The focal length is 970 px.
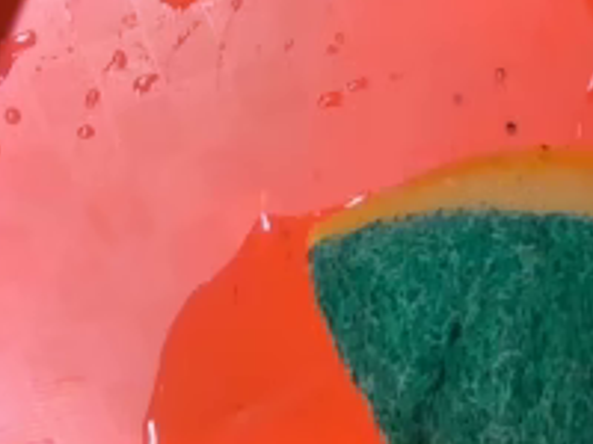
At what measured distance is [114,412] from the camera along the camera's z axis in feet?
0.697

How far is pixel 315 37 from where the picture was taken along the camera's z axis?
7.70 inches

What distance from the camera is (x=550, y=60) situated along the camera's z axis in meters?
0.186

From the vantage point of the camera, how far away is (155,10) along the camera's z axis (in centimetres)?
20.2

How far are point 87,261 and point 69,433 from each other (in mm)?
36

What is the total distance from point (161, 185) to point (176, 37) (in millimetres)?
29

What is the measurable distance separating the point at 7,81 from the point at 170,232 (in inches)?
1.68

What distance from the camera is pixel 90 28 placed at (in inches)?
8.06

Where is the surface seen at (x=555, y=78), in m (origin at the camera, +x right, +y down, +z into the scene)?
(0.051, -0.029, 0.186)

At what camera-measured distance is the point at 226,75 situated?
20.0cm

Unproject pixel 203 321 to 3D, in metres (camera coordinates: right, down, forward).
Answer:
(-0.018, 0.020, 0.207)

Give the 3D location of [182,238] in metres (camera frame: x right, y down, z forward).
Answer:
(-0.021, 0.003, 0.205)

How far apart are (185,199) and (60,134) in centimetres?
2.7

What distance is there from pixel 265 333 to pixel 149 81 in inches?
2.16

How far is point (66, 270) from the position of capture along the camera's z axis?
0.693 ft

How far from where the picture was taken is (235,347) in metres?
0.206

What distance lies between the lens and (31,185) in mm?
211
